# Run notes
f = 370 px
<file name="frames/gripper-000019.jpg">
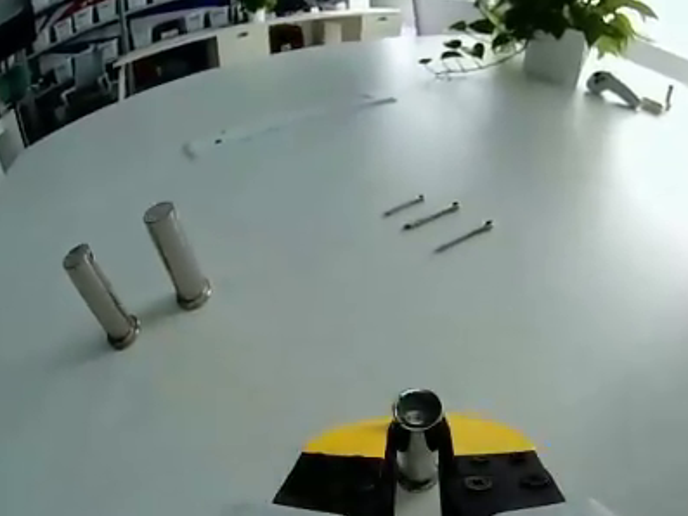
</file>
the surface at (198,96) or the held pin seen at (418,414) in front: the held pin seen at (418,414)
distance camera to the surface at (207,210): 0.301 m
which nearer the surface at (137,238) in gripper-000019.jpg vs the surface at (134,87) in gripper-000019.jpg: the surface at (137,238) in gripper-000019.jpg
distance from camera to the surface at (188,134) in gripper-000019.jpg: 0.456 m
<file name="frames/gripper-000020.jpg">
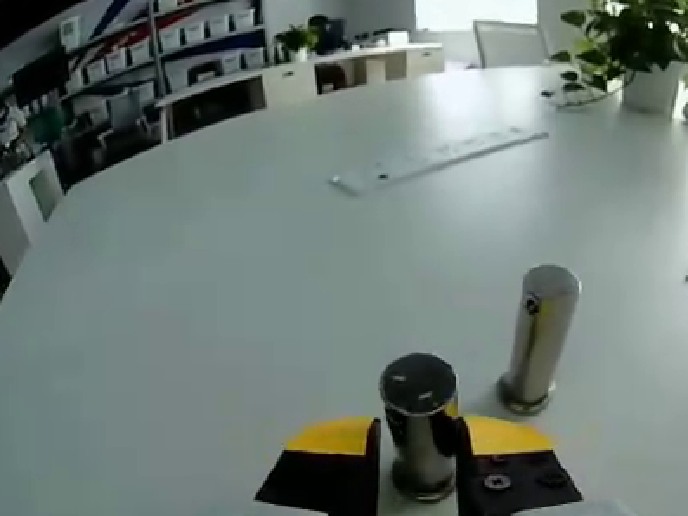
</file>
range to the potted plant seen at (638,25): 0.427 m
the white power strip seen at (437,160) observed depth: 0.373 m
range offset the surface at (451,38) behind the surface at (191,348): 3.003 m
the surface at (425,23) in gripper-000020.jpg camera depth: 3.448 m
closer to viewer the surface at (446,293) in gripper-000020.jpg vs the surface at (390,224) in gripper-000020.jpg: the surface at (446,293) in gripper-000020.jpg
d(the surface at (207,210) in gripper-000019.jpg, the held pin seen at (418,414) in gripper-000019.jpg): 0.262 m
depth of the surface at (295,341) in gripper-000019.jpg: 0.194 m
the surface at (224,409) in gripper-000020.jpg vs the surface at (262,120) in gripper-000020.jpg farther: the surface at (262,120) in gripper-000020.jpg
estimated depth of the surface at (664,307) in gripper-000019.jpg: 0.175 m
